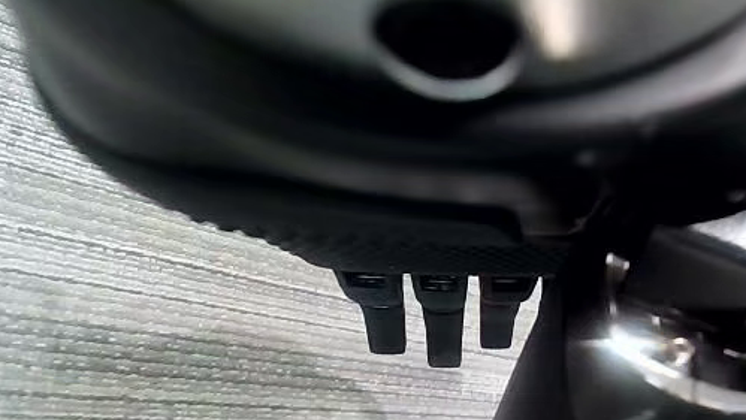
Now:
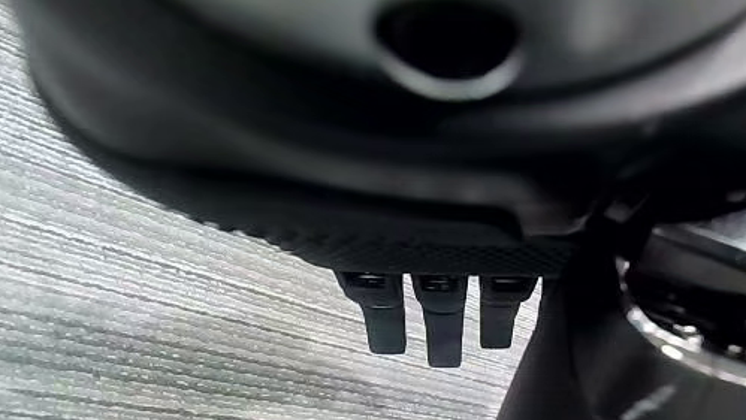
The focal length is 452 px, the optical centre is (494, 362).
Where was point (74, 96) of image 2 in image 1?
on the gripper
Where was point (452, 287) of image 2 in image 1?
on the gripper
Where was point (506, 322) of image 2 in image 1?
on the gripper
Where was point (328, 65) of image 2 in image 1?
on the gripper
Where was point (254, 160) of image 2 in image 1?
on the gripper
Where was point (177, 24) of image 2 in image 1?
on the gripper
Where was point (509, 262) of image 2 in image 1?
on the gripper
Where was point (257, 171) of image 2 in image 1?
on the gripper
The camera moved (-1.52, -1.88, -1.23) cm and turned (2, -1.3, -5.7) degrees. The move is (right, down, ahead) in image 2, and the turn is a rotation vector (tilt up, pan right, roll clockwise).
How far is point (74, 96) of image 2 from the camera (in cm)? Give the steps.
Match in image 1: it moves with the camera, so can't triangulate
Depth ≈ 4.5 cm
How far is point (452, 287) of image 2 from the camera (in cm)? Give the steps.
Match in image 1: it moves with the camera, so can't triangulate
Depth ≈ 12.0 cm
